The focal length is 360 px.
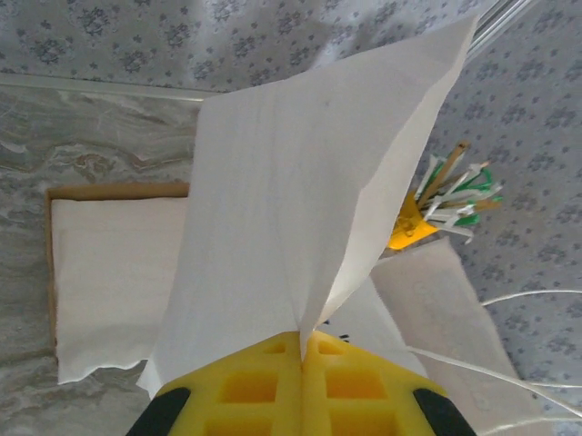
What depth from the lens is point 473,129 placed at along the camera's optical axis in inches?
32.08

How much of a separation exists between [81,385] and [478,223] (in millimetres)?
814

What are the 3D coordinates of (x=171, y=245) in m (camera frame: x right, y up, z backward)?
(-0.173, -0.038, -0.497)

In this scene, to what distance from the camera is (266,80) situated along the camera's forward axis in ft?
2.360

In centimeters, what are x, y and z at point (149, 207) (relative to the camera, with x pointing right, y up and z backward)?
(-20.6, 1.6, -50.4)

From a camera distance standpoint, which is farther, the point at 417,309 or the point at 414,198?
the point at 414,198

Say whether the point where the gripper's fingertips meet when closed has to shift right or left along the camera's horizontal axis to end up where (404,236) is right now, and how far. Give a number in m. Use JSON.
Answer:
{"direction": "right", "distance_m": 0.206}

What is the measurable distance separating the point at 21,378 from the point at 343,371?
1.517 feet

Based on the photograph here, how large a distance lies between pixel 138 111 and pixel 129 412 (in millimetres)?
446

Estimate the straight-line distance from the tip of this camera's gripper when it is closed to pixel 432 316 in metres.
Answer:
0.265

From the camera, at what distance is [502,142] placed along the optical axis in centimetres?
76.3

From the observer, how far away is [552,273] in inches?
27.82

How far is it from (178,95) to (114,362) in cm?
46.4

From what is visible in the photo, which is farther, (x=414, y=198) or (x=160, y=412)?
(x=414, y=198)

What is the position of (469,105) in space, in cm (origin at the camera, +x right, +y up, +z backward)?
(40.1, 26.0, -81.6)

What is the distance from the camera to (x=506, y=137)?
75.3cm

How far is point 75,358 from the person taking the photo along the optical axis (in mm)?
362

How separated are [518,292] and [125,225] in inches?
30.78

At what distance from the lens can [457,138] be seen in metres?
0.847

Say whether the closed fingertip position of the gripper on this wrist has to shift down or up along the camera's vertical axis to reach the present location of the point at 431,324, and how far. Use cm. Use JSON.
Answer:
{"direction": "down", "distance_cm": 6.1}

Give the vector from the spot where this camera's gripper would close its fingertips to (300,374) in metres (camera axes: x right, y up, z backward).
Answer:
(0.000, 0.005, 0.026)

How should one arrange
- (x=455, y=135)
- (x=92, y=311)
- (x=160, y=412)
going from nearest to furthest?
(x=160, y=412), (x=92, y=311), (x=455, y=135)

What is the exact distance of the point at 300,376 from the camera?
6.7cm

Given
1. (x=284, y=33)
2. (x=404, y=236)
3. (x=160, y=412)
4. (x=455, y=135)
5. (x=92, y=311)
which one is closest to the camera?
(x=160, y=412)

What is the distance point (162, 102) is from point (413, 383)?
25.58 inches

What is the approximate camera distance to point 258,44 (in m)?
0.630

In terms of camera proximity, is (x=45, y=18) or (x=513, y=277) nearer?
(x=45, y=18)
